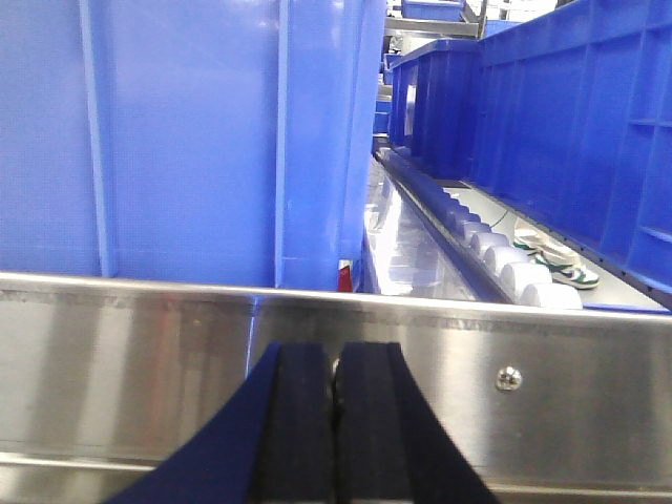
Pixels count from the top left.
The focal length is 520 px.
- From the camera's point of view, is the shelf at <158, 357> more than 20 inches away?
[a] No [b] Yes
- a
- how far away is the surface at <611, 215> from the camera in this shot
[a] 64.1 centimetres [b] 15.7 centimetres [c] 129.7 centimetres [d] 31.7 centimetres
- d
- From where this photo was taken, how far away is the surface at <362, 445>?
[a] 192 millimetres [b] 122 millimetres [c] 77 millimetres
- c
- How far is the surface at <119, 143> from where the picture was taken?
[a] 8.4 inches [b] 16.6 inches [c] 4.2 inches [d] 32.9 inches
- a
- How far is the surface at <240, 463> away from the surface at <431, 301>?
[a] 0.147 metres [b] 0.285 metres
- a
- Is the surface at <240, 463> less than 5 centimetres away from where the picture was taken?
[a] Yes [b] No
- b
